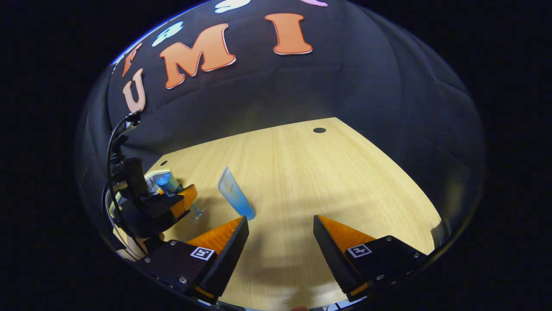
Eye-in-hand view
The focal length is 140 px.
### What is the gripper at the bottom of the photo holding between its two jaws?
Nothing, the jaws are open

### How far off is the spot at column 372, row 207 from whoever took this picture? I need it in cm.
approximately 20.4 centimetres

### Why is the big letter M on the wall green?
It isn't green, it's orange

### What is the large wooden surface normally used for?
Working at or putting things on

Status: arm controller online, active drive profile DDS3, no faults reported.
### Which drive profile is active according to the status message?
The active drive profile is DDS3.

